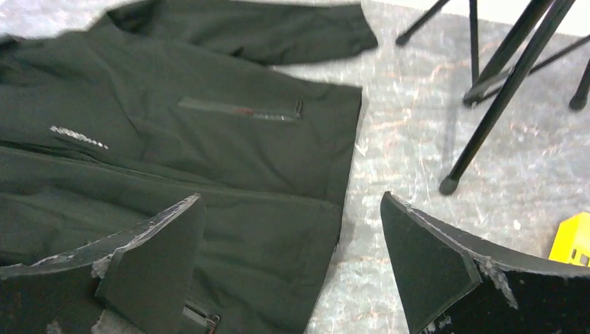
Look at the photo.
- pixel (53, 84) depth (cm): 46.1
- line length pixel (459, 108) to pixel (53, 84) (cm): 60.1
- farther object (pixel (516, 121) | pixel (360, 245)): pixel (516, 121)
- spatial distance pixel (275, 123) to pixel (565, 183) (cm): 38.4
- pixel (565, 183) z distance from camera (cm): 39.5
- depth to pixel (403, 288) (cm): 12.1
